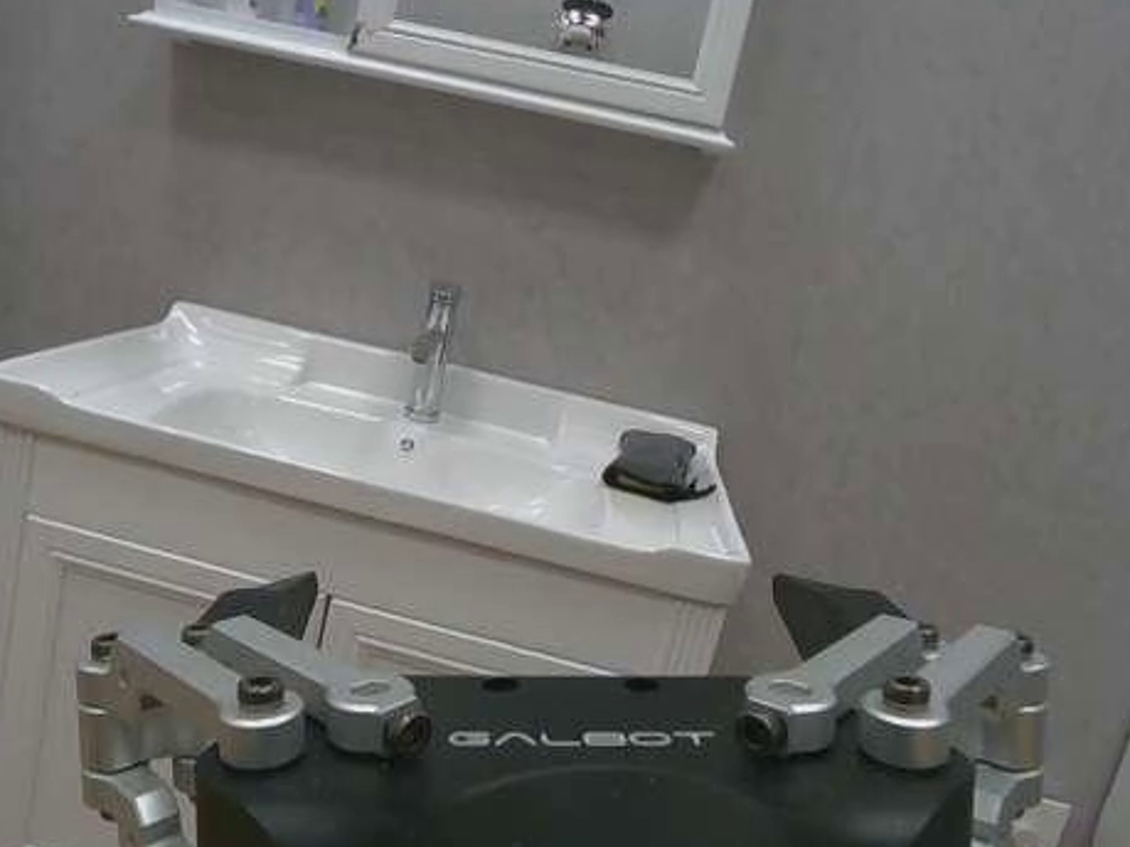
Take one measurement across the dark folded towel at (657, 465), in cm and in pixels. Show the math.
Physical size: about 12.6 cm
Edges: (616, 457), (715, 477)
Apparent size = sqrt((715 - 616)^2 + (477 - 457)^2) = 101 px
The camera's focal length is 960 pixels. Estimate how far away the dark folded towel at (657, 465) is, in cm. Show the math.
Distance = focal length * physical size / apparent size = 960 * 12.6 / 101 = 119.8 cm
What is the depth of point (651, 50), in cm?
120.9
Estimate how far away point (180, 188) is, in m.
1.394
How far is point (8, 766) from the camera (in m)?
1.048
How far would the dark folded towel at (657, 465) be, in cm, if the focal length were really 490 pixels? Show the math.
Distance = focal length * physical size / apparent size = 490 * 12.6 / 101 = 61.1 cm
